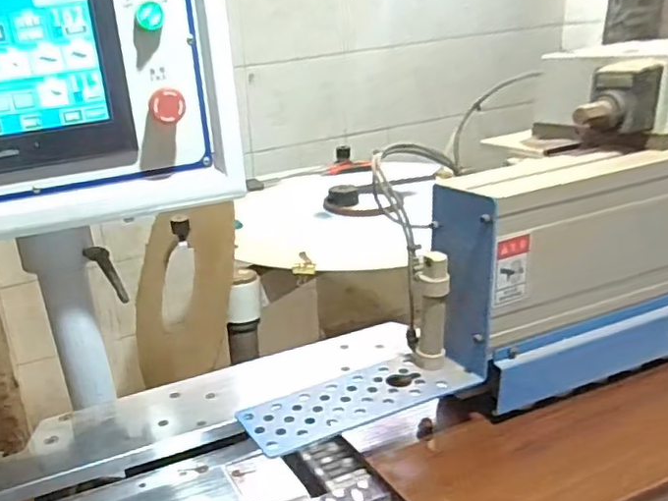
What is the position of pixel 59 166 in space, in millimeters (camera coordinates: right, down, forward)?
(-285, -88, 606)

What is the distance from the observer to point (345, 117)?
255.9cm

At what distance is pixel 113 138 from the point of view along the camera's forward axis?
618 millimetres

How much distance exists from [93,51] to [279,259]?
61.9cm

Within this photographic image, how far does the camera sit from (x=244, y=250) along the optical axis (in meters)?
1.19

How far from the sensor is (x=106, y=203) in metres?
0.62

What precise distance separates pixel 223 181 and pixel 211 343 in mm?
518

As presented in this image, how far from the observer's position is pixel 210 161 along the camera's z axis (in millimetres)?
666

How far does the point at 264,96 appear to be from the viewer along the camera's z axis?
7.796 ft

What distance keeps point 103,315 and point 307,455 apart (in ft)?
5.73

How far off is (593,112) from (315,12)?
6.702 feet

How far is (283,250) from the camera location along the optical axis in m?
1.19

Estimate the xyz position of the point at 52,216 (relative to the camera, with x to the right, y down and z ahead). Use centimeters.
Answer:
(-29.1, -3.6, 59.8)

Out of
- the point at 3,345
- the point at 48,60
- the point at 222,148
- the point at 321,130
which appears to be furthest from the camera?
the point at 321,130

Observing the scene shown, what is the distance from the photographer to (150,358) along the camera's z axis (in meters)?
1.39

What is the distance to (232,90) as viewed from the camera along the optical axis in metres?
0.65

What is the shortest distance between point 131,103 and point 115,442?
358mm

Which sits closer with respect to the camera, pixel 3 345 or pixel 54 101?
pixel 54 101

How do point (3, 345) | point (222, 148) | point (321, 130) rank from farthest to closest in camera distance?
point (321, 130) → point (3, 345) → point (222, 148)

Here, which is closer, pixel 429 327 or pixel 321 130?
pixel 429 327

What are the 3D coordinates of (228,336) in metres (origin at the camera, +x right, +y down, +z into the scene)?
(-0.201, 0.162, 1.132)

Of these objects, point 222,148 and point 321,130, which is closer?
point 222,148

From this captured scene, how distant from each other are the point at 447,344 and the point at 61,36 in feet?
1.59
